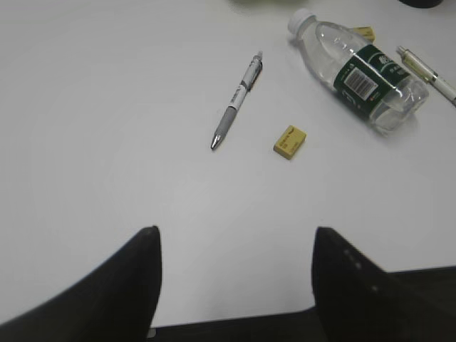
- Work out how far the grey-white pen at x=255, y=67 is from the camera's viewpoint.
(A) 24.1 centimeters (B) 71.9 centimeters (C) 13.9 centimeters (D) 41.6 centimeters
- (D)
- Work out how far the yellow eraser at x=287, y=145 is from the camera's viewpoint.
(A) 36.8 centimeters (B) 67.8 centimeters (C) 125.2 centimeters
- (A)
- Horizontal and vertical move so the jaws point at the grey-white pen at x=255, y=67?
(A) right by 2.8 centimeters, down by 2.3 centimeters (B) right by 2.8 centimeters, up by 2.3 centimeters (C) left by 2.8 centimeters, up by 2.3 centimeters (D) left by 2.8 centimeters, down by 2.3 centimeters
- (B)
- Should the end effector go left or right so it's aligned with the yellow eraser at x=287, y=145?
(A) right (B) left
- (A)
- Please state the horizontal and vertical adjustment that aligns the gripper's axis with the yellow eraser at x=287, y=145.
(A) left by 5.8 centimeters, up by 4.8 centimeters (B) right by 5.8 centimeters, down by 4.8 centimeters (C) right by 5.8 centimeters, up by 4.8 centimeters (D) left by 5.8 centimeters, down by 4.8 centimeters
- (B)
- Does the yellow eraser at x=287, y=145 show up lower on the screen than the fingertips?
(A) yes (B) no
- (B)
